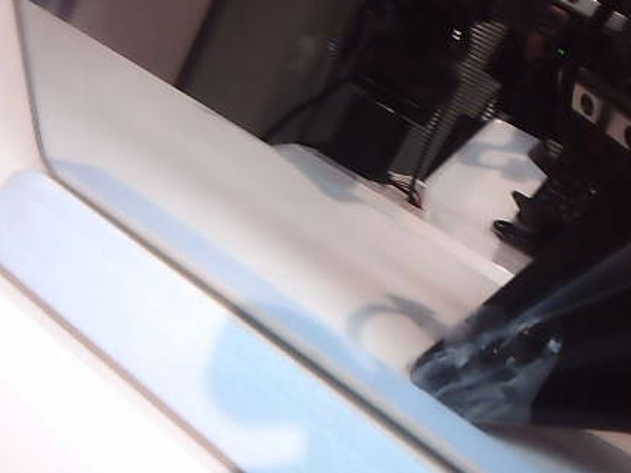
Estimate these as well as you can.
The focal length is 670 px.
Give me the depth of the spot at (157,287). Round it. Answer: The camera is separated from the spot at (157,287) by 12 cm.
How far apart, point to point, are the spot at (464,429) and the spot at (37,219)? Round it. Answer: The spot at (464,429) and the spot at (37,219) are 8 cm apart.
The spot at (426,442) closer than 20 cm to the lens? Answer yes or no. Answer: yes
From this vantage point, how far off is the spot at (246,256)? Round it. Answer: In camera coordinates, the spot at (246,256) has a depth of 12 cm.
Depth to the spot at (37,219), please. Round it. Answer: The spot at (37,219) appears at a camera distance of 13 cm.
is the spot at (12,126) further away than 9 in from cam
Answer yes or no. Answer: no
